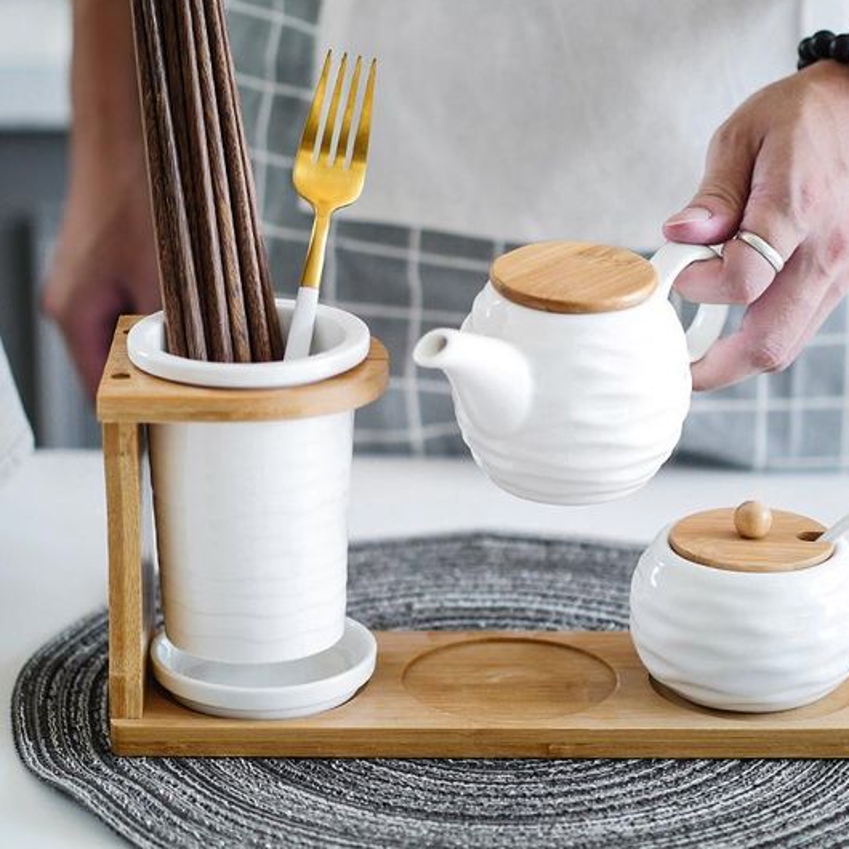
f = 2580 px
Query: What width must the gripper clear to close on the gold fork? Answer in inches. Number only.
Result: 1.0
Query: the depth at the wooden chopstick @ <199, 168>? Answer in inches. Number only.
Result: 39.3
Query: width check, the white ceramic teapot @ <574, 367> vs 2.2 in: is it wider
Result: yes
Query: I need the length of the ceramic chopstick holder. Answer in inches. Number only.
Result: 5.6
